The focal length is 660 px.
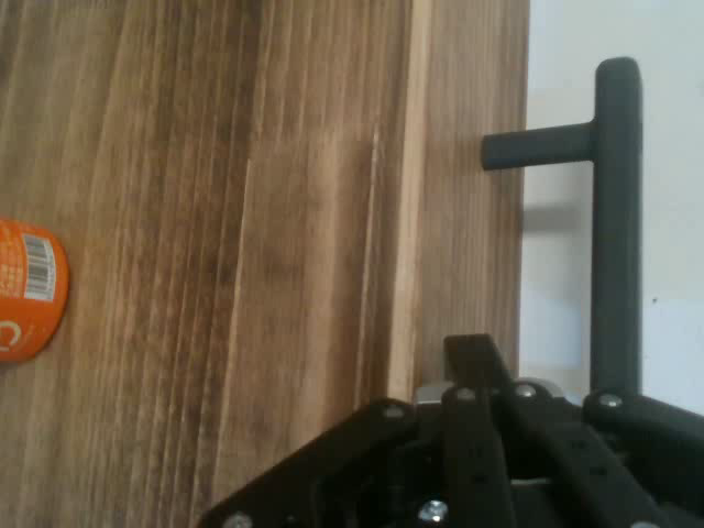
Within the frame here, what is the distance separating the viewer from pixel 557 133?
241 millimetres

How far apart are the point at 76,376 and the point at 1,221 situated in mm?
62

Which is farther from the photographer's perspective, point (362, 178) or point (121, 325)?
point (121, 325)

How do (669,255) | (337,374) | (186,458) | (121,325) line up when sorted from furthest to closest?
1. (669,255)
2. (121,325)
3. (186,458)
4. (337,374)

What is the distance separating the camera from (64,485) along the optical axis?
0.234 m

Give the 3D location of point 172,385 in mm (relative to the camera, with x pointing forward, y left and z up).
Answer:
(218, 59, -40)

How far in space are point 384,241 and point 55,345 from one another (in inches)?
5.39

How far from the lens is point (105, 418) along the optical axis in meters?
0.231

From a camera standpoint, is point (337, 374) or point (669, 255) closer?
point (337, 374)

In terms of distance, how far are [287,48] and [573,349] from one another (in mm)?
171

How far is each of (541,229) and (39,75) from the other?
230 millimetres

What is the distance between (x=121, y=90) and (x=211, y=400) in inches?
5.13

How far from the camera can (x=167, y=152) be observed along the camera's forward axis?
0.241m

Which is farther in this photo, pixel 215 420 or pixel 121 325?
pixel 121 325

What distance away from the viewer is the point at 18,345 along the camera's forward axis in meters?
0.238

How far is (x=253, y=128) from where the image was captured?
220 mm

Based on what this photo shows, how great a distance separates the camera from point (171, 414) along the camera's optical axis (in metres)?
0.216

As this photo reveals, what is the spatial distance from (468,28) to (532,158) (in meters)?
0.053

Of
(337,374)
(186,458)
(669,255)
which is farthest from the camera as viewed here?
(669,255)

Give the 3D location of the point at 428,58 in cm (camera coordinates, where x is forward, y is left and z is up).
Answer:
(20.9, -2.4, 6.4)

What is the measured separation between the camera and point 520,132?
24.8cm

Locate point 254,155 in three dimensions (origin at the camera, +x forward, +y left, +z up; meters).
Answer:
(0.218, 0.032, 0.035)

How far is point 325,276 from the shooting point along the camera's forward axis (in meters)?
0.195
